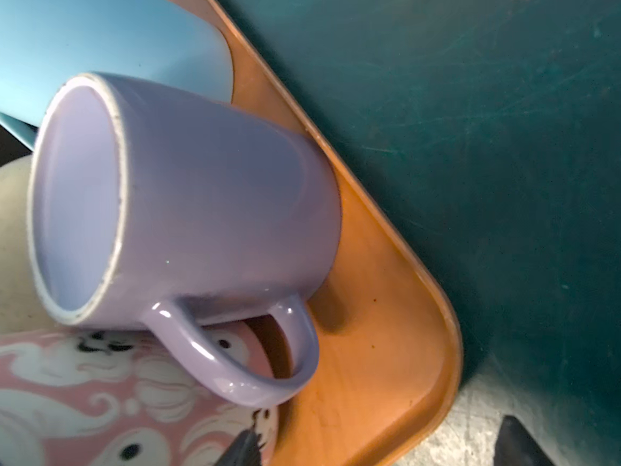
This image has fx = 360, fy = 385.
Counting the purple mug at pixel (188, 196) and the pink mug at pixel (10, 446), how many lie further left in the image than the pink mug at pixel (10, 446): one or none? none
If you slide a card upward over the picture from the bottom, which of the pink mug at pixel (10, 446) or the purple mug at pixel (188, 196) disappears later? the purple mug
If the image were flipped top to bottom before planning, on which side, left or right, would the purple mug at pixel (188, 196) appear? left
